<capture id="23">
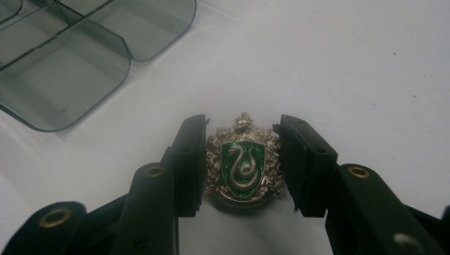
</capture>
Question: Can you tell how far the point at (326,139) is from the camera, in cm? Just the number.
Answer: 11.9

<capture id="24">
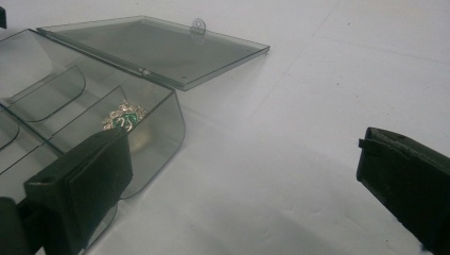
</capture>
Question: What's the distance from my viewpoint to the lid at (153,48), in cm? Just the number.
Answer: 24.9

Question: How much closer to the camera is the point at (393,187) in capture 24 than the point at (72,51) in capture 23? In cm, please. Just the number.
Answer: 8.3

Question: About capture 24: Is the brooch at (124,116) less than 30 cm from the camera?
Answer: yes

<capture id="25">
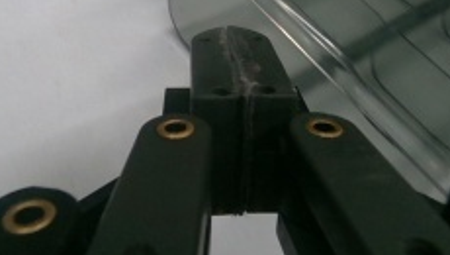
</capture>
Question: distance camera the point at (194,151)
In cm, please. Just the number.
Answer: 7.2

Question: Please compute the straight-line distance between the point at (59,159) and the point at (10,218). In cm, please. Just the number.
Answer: 7.5

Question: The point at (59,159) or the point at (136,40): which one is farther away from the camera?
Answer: point at (136,40)

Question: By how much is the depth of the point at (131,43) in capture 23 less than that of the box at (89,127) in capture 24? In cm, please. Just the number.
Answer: 2.4

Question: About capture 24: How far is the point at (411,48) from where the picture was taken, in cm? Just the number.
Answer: 21.4

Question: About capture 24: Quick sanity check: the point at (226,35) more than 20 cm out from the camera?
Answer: yes

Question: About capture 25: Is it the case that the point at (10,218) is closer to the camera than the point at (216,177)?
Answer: yes

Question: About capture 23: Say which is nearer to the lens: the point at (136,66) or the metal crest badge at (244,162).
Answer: metal crest badge at (244,162)

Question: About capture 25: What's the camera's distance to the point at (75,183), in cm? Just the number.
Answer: 13.0

